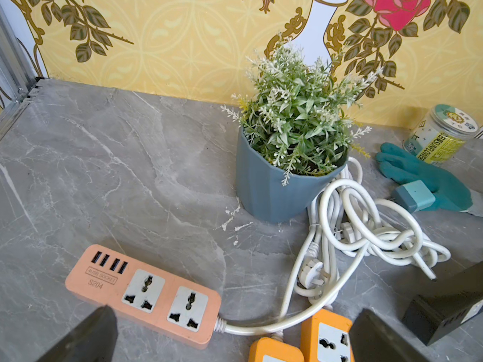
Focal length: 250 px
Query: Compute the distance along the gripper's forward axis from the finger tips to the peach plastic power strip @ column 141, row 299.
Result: 4.4 inches
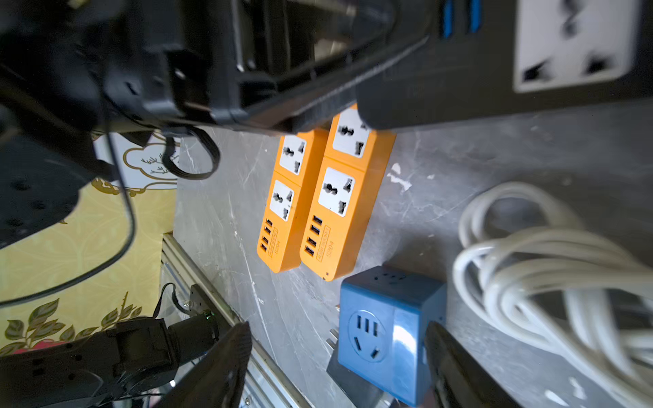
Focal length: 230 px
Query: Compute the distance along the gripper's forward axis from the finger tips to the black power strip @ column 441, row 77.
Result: 1.1 inches
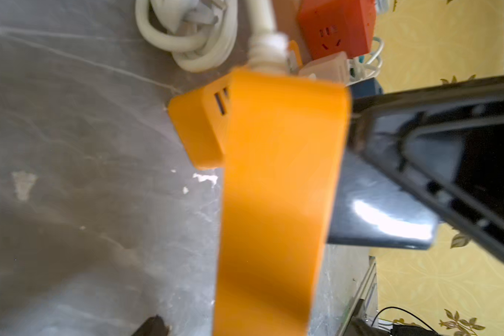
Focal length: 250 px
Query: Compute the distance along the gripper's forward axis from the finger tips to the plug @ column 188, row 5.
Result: 3.3 inches
